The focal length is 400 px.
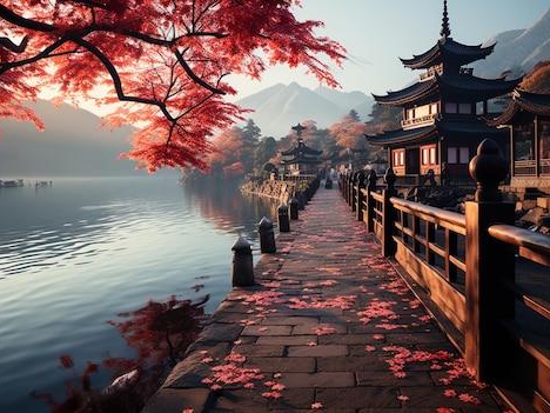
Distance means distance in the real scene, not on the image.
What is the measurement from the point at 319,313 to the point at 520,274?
343 cm

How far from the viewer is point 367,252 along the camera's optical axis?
32.3 feet

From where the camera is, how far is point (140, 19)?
8.60 metres

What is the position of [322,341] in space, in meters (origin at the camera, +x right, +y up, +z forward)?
(0.53, -1.51, 4.54)

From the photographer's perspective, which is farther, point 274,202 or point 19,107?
point 274,202

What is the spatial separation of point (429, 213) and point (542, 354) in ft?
8.53

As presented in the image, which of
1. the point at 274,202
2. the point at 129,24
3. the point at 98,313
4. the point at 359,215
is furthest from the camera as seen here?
the point at 274,202

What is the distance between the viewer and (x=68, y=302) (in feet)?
37.9

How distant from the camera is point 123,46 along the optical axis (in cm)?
966

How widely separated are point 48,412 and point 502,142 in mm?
37575

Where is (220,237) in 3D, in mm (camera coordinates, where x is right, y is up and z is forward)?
(-3317, -1852, 24374)

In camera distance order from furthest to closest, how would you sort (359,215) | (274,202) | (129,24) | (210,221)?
1. (274,202)
2. (210,221)
3. (359,215)
4. (129,24)

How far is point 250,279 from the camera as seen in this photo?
281 inches

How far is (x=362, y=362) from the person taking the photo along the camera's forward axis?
3975mm

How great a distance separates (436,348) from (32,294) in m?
12.3

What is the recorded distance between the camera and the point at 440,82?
31983 millimetres

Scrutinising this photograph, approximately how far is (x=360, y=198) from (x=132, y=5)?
10.9 m

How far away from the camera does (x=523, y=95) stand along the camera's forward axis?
21.1 metres

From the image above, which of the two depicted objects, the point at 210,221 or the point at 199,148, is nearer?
the point at 199,148

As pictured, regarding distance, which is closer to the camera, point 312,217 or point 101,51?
point 101,51

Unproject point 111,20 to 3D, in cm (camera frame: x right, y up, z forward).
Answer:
(-355, 401, 863)

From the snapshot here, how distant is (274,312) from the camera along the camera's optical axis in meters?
5.62

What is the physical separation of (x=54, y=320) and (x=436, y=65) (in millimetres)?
36742
